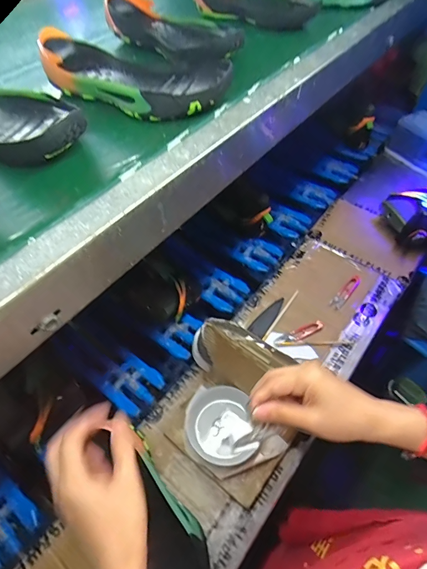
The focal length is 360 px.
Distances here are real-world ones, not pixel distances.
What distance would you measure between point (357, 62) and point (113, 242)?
0.665 metres

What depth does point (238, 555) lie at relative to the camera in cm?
49.4

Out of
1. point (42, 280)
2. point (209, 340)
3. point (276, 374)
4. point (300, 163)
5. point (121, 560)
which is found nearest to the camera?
point (121, 560)

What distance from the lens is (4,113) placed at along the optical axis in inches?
17.69

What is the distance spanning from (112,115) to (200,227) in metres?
0.421

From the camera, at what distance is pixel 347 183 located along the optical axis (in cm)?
103.5

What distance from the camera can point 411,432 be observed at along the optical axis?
329 millimetres

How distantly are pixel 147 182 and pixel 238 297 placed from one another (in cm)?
43.2

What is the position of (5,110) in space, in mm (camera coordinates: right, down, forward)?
(-265, -221, 456)

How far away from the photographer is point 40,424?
578mm

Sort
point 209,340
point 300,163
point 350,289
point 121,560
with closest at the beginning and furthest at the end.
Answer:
1. point 121,560
2. point 209,340
3. point 350,289
4. point 300,163

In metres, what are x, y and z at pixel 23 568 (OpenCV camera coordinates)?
(-0.255, 0.382, 0.482)

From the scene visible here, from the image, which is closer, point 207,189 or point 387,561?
point 387,561

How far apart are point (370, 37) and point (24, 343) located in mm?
782

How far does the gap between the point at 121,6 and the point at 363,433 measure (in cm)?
75.2

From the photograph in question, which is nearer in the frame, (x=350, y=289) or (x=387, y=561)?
(x=387, y=561)

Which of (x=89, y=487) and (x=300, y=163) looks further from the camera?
(x=300, y=163)

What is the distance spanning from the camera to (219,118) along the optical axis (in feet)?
1.524

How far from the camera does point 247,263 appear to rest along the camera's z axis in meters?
0.852

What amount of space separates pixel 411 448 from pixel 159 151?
40.7cm

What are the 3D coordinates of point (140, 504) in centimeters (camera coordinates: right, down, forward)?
(-6.0, 18.0, 29.3)

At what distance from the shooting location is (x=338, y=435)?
336 millimetres

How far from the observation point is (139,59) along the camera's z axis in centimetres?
59.0
